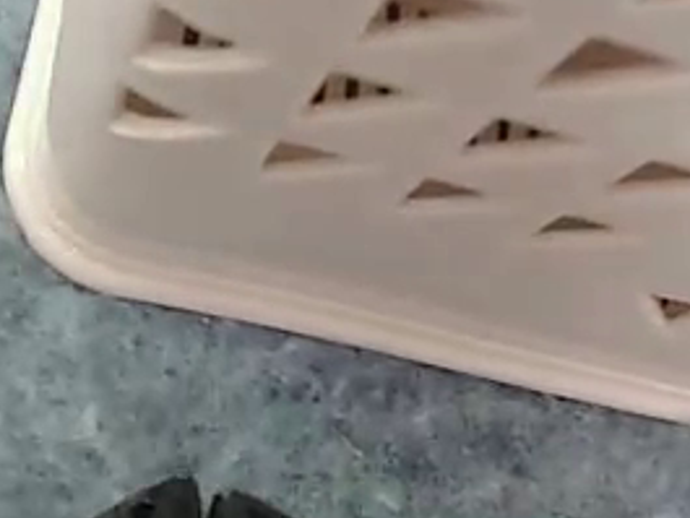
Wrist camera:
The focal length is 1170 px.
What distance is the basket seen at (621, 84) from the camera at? 3.9 in from the camera.
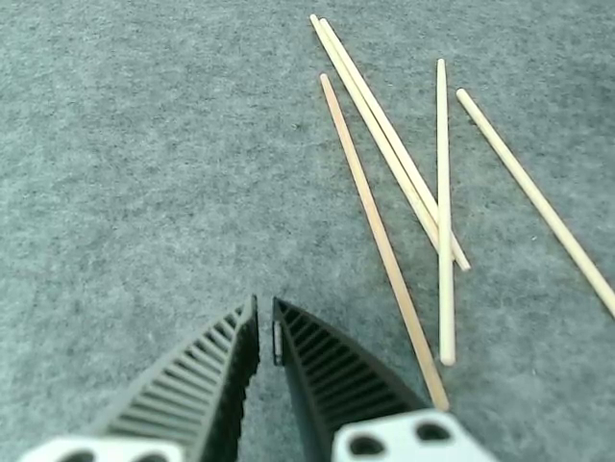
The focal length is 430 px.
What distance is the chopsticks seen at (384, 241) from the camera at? 8.0 in from the camera.
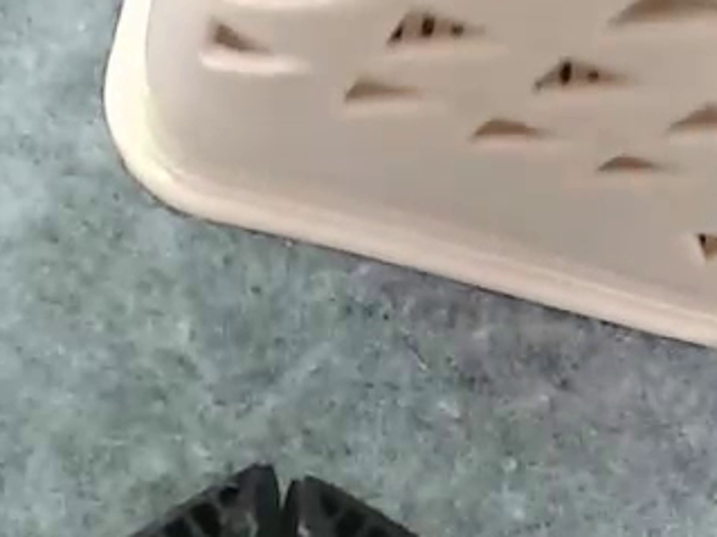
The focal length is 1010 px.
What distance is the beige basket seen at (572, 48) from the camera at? 3.9 in from the camera.
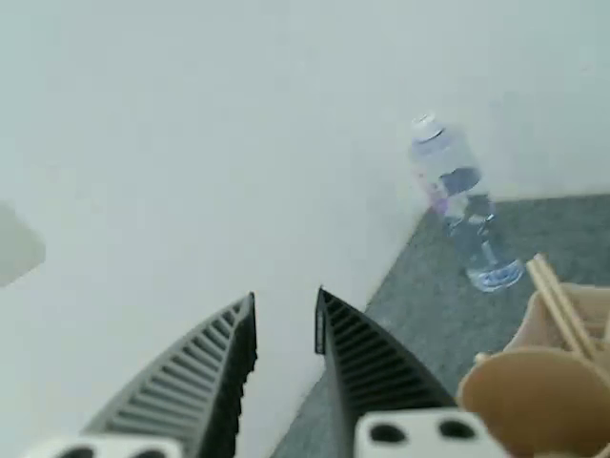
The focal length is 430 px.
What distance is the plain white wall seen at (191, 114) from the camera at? 19.8 in from the camera.
